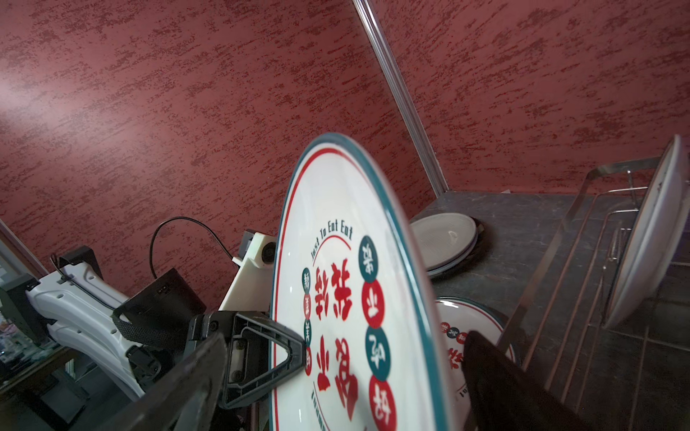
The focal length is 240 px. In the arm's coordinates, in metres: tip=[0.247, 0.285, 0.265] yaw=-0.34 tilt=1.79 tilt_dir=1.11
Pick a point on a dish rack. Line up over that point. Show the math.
Dish rack: at (573, 340)
Where the gripper would land: (358, 382)
Error right in the image ~ 0.178 m
Error up in the image ~ 0.159 m
Image right, in the arm's axes = (cos(yaw), sin(yaw)) = (cos(-0.34), sin(-0.34)) = (0.943, -0.333)
Image up, in the arm's axes = (-sin(yaw), cos(yaw)) = (0.333, 0.943)
Move = error right * image right + error up * image up = 0.178 * (0.943, -0.333) + 0.159 * (0.333, 0.943) = (0.221, 0.091) m
Goal = tip + move = (0.247, 0.285) + (0.221, 0.091) = (0.468, 0.376) m
Distance to move = sqrt(0.221**2 + 0.091**2) = 0.239 m
Lined up to begin with (within 0.02 m)? 0.239 >= 0.02, so no
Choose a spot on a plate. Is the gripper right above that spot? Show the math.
Plate: at (353, 297)
Where the gripper would land: (358, 382)
Error right in the image ~ 0.011 m (measured parallel to the ground, though from here the point appears left of the landing spot)
Error up in the image ~ 0.018 m
Image right, in the arm's axes = (cos(yaw), sin(yaw)) = (cos(-0.34), sin(-0.34)) = (0.943, -0.333)
Image up, in the arm's axes = (-sin(yaw), cos(yaw)) = (0.333, 0.943)
Move = error right * image right + error up * image up = 0.011 * (0.943, -0.333) + 0.018 * (0.333, 0.943) = (0.016, 0.013) m
Goal = tip + move = (0.247, 0.285) + (0.016, 0.013) = (0.263, 0.298) m
Distance to move = sqrt(0.016**2 + 0.013**2) = 0.021 m
Lined up (within 0.02 m)? 0.021 >= 0.02, so no
